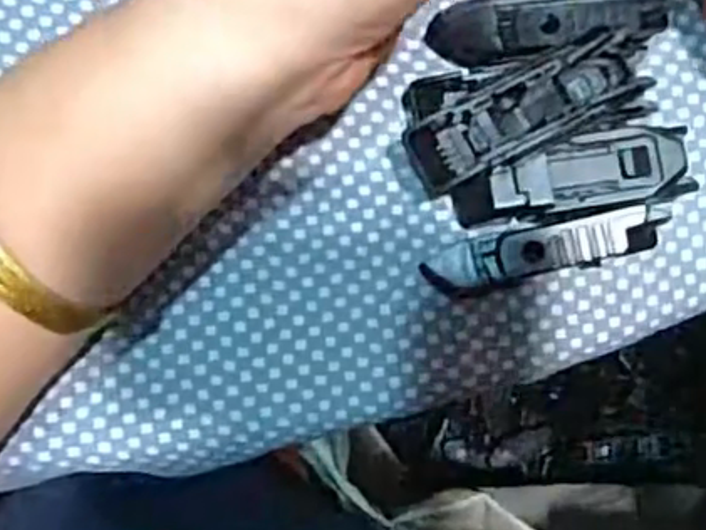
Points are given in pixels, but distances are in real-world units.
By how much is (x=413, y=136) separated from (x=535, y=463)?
1.781 ft

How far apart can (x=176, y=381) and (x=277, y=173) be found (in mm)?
63

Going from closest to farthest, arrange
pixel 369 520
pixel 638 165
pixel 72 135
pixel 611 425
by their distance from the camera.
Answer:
1. pixel 72 135
2. pixel 638 165
3. pixel 369 520
4. pixel 611 425

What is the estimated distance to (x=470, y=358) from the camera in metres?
0.259

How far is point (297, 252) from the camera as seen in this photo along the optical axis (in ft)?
0.876

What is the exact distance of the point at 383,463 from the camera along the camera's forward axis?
0.733 m

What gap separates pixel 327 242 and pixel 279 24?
0.092 meters

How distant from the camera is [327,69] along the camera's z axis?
19.8 centimetres

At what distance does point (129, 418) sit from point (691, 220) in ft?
0.538

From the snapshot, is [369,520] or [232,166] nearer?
[232,166]

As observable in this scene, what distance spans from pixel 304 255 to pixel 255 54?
8.8cm

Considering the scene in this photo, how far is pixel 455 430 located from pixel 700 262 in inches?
19.75

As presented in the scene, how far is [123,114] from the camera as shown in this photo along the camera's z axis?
7.62 inches

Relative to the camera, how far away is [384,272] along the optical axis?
0.861 feet

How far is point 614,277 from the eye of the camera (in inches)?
10.04

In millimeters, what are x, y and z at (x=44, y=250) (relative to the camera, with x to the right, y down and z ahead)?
(-60, -3, 206)

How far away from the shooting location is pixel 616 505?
0.602 meters

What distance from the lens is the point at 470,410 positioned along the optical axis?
737 mm

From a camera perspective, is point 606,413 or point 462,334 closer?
point 462,334

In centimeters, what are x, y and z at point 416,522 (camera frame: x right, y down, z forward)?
(3.5, 13.8, 50.7)

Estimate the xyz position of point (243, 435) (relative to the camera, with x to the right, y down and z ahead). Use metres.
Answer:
(-0.028, 0.046, 0.267)

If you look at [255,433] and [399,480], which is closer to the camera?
[255,433]

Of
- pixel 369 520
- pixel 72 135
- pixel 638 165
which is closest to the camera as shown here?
pixel 72 135
